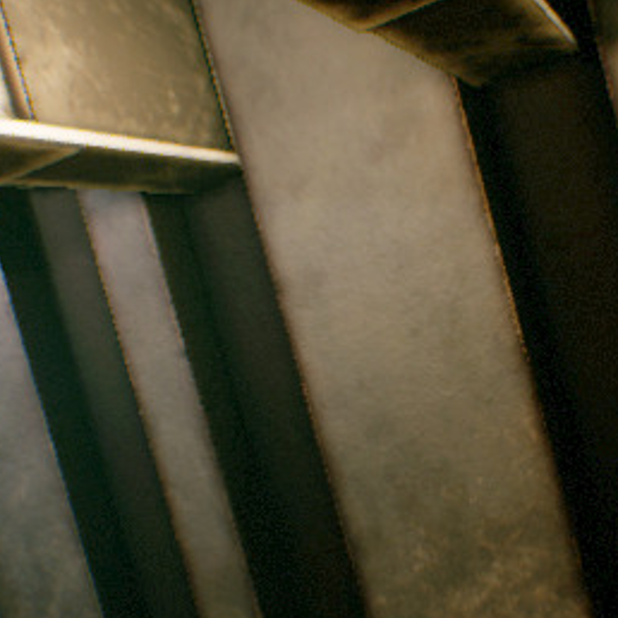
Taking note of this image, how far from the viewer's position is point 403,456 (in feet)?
15.8

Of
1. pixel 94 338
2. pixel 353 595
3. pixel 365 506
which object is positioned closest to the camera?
pixel 365 506

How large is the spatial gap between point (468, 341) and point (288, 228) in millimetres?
1396

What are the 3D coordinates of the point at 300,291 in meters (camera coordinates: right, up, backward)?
(-0.01, 0.11, -5.09)

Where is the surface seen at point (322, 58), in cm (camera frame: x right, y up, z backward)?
(13, 153, -485)

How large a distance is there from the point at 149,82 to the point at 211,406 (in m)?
2.17

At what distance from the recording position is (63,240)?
21.5 feet

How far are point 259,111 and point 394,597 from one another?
3.28 m

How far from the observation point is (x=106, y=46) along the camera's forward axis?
476 centimetres

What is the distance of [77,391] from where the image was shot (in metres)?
6.62

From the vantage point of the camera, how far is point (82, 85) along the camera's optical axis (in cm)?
452

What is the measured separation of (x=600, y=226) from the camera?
4396mm

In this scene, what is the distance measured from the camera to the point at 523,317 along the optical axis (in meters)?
4.46

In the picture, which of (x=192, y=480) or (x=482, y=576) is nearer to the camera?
(x=482, y=576)

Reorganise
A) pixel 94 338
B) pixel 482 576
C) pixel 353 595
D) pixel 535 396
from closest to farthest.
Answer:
1. pixel 535 396
2. pixel 482 576
3. pixel 353 595
4. pixel 94 338

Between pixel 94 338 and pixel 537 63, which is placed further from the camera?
pixel 94 338

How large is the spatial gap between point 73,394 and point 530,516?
12.6ft

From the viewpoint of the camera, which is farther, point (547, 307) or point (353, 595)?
point (353, 595)

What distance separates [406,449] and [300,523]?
1307 mm

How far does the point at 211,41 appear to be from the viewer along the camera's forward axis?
5.24 m

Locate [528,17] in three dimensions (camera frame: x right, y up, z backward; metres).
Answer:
(1.08, 1.41, -3.65)

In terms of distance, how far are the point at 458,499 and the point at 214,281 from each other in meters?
2.42

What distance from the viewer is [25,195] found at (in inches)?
264
